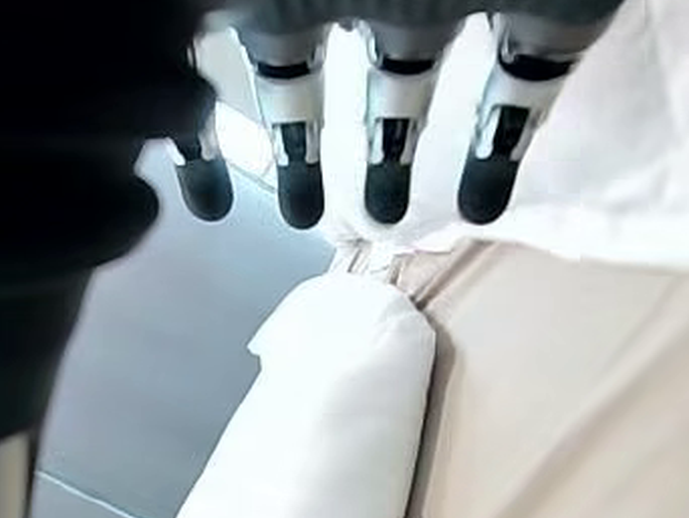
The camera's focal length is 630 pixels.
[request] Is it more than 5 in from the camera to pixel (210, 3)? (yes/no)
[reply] No.
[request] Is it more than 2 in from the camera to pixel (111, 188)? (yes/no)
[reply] Yes.
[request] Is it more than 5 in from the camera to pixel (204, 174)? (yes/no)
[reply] Yes.
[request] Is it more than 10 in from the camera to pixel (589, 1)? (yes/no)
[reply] No.
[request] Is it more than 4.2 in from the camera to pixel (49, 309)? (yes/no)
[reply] No.
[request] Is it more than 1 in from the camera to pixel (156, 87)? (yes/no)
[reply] Yes.
